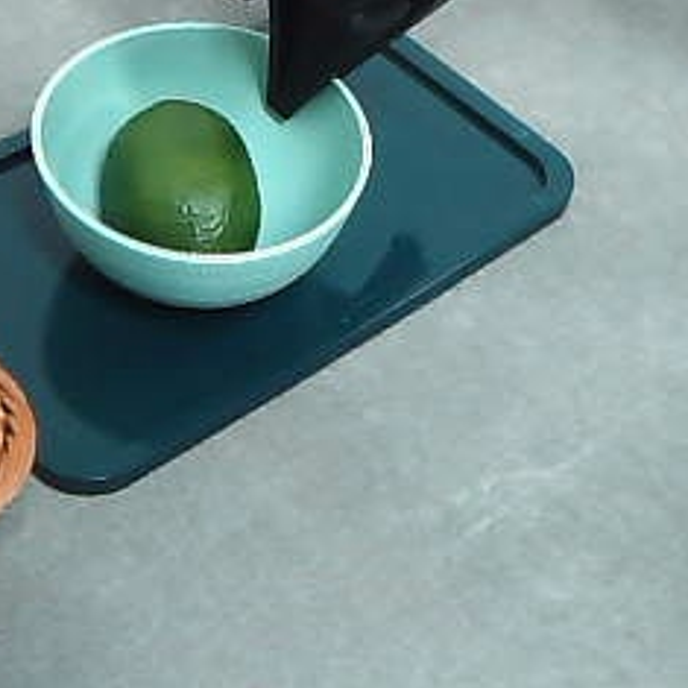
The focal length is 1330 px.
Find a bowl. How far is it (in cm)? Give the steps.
Pixel: (308, 156)
Edge pixels: (54, 77), (329, 244)
Size in the image = sqrt((329 - 54)^2 + (244 - 77)^2) = 322 px
Actual size: about 12.0 cm
Distance from the camera = focal length * actual size / size in the image = 1330 * 12.0 / 322 = 49.6 cm
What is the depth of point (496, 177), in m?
0.557
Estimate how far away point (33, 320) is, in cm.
48.7
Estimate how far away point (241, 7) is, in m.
0.622
